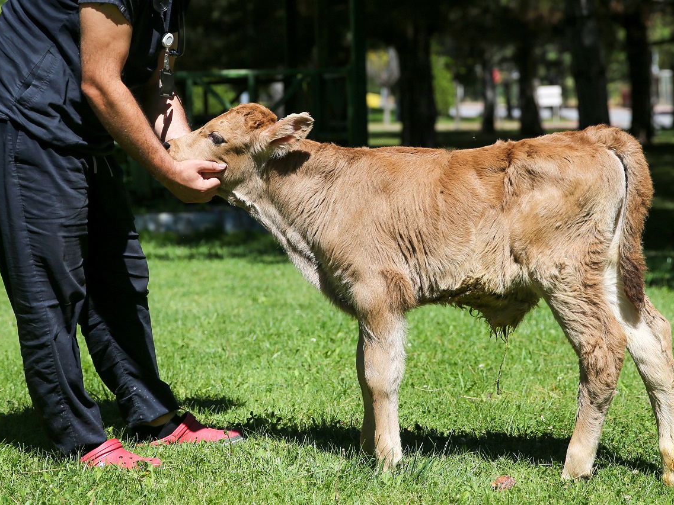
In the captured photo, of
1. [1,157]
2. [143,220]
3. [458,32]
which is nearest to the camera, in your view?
[1,157]

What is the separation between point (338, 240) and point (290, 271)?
220 inches

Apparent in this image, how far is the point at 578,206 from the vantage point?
3675mm

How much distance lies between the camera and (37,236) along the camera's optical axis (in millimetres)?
3680

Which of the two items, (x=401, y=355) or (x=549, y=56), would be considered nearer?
(x=401, y=355)

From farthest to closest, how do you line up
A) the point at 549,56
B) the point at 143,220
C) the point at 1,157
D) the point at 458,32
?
the point at 549,56 → the point at 458,32 → the point at 143,220 → the point at 1,157

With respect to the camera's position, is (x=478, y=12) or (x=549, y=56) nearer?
(x=478, y=12)

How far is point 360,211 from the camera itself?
3.94 metres

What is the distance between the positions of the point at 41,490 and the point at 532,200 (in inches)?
105

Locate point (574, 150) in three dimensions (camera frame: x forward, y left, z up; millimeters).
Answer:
(3748, -1135, 488)

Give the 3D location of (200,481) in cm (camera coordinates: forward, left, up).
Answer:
(374, 66, -110)

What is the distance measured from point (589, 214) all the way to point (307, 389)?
2327mm

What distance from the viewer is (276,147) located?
3.98m

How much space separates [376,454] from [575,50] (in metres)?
10.1

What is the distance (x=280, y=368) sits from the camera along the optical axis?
5612 mm

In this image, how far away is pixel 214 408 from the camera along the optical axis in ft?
16.2

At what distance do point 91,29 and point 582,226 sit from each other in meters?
2.40

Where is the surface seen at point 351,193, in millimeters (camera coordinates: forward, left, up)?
(3992, -73, 300)

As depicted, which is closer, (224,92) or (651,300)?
(651,300)

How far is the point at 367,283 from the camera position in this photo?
12.5ft

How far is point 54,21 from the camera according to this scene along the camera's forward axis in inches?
139

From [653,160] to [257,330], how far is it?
804 inches

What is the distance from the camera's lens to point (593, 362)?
3.70 meters
